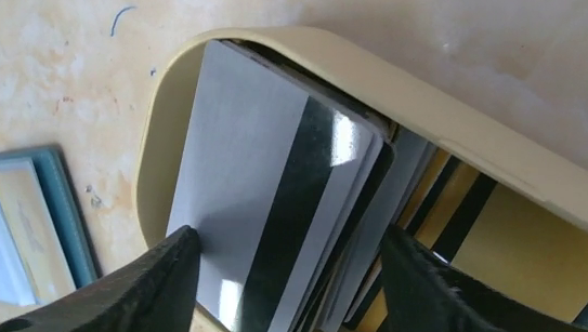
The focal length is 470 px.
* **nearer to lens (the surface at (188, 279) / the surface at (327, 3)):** The surface at (188, 279)
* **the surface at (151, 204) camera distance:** 16.1 cm
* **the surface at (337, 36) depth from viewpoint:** 14.8 cm
